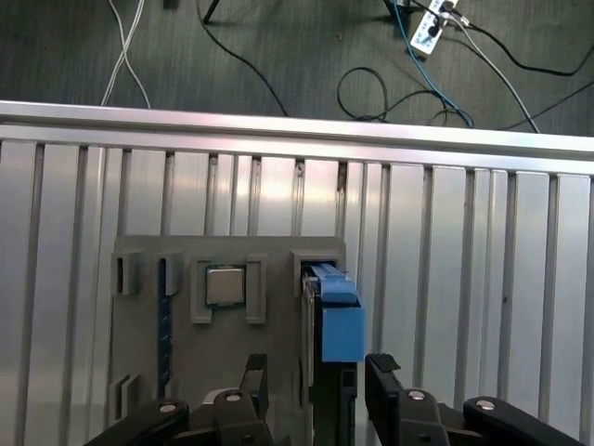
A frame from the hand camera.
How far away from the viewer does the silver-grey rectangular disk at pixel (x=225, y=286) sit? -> ~319 millimeters
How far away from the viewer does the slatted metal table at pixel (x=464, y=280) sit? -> ~345 millimeters
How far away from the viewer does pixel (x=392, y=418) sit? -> ~112 millimeters
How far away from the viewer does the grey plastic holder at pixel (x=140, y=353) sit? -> ~327 millimeters
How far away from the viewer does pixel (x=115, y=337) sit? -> ~328 millimeters
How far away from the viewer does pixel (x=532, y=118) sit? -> ~1208 millimeters
